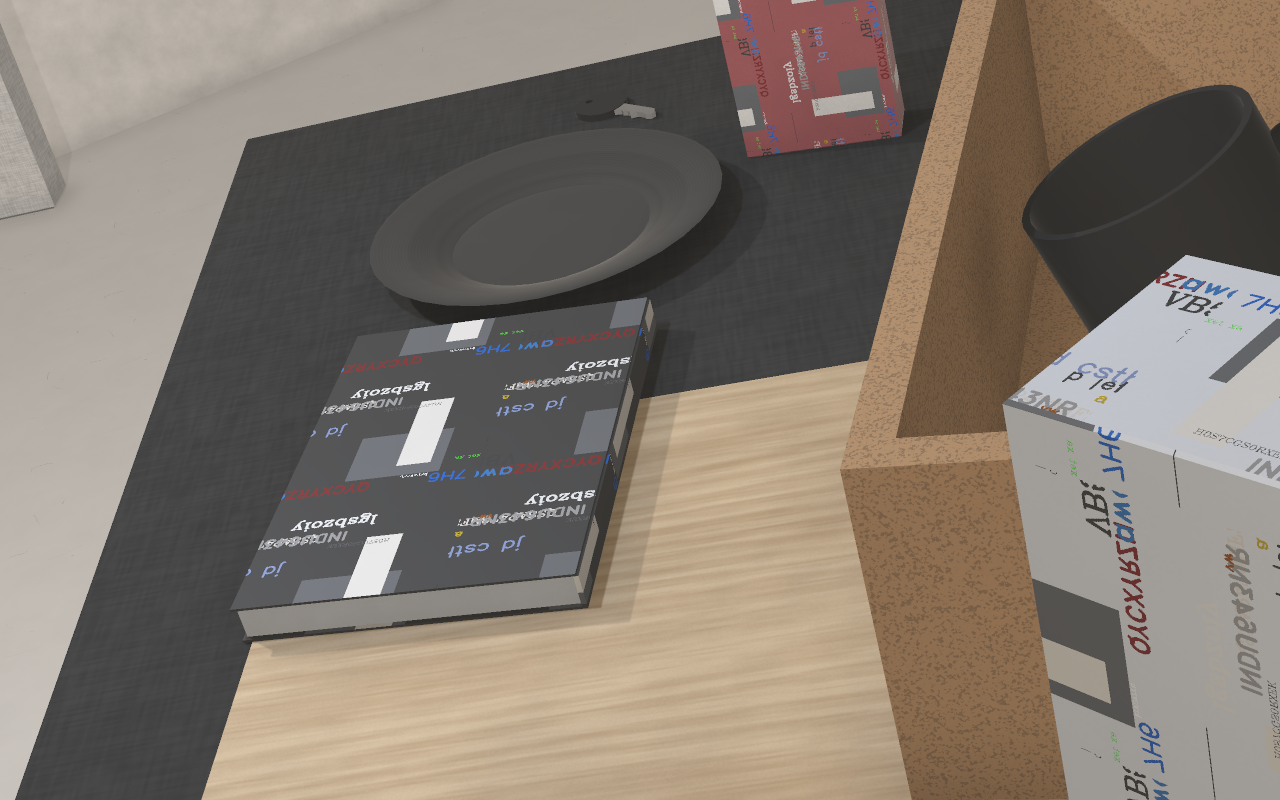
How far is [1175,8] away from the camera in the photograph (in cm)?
89.1

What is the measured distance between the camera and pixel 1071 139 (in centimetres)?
93.4

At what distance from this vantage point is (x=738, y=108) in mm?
1026

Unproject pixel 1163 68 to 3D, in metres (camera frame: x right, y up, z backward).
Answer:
(0.219, 0.139, -0.907)

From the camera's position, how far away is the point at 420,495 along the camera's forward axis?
32.22 inches

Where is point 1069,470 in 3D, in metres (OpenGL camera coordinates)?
(0.077, -0.013, -0.387)

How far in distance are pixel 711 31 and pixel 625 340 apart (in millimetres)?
2196

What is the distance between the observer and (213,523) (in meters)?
0.87

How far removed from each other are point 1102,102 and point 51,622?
1.47 metres

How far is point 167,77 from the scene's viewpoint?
3222 millimetres

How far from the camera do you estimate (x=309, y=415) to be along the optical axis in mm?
924

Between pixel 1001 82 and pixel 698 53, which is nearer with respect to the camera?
pixel 1001 82

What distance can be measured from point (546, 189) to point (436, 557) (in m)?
0.32

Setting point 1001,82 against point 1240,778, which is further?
point 1001,82

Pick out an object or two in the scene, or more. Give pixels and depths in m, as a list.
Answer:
- book (456, 476): 0.824 m

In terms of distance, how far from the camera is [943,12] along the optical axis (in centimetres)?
113.6

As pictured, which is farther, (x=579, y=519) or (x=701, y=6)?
(x=701, y=6)

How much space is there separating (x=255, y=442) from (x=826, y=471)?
259 mm
